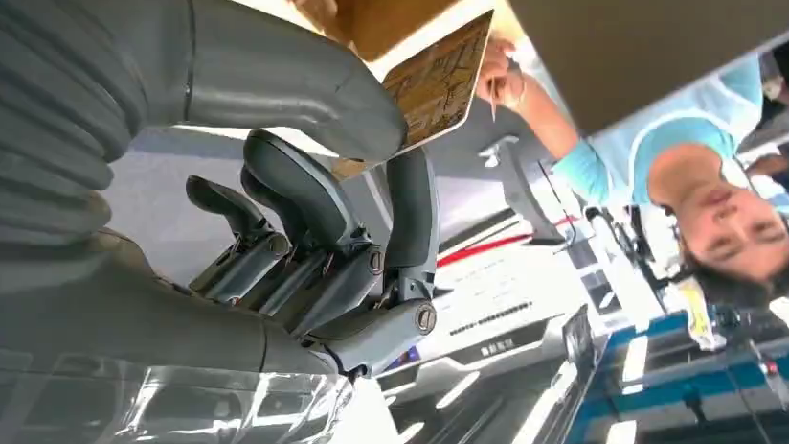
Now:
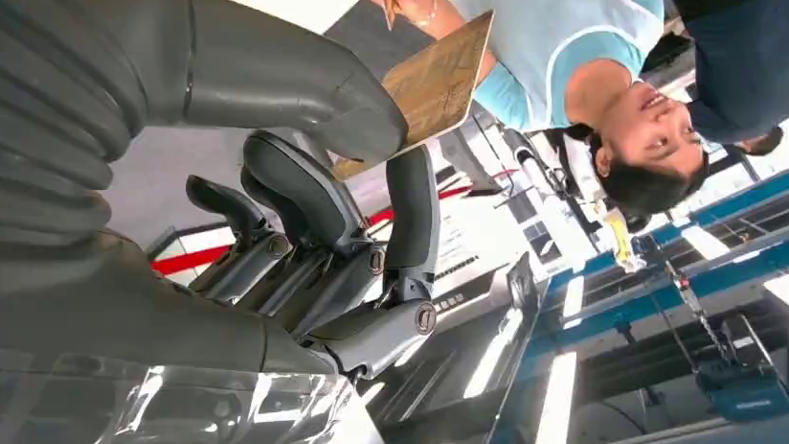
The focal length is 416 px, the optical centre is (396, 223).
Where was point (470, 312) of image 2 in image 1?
[519, 359]
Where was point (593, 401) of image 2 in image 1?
out of view
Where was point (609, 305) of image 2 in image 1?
[677, 374]
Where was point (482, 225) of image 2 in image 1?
[539, 271]
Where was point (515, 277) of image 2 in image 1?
[571, 330]
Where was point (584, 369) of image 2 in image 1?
[645, 442]
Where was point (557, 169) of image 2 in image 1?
[625, 224]
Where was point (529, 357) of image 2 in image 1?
[583, 418]
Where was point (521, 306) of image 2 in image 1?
[576, 361]
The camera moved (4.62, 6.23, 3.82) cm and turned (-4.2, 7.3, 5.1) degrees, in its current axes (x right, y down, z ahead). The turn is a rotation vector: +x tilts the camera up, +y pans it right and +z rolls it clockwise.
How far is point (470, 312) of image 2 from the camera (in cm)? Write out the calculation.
Same point in image 1: (519, 359)
Lens distortion: small
Without the rotation = (519, 359) rotated by (4.2, -7.3, -5.1) degrees = (471, 314)
Shift in y = 314 - 312 = 2 px, too small to triangulate
Depth ≈ 784.5 cm
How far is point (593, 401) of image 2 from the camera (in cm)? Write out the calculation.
Same point in image 1: out of view, so can't triangulate
Depth ≈ 335.6 cm
